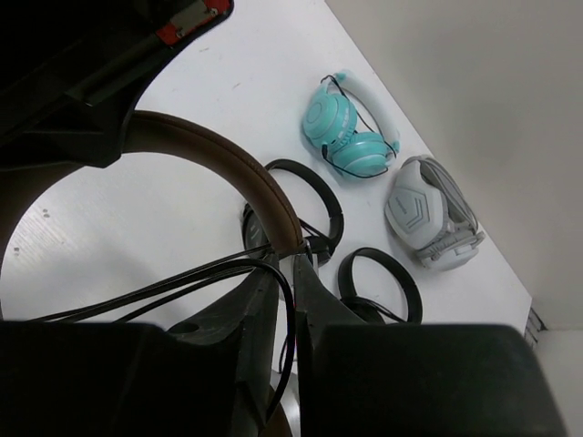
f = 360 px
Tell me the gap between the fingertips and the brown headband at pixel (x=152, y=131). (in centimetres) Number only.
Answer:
9.2
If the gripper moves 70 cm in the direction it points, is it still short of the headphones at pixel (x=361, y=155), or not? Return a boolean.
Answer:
False
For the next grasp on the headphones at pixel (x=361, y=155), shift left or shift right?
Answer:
right
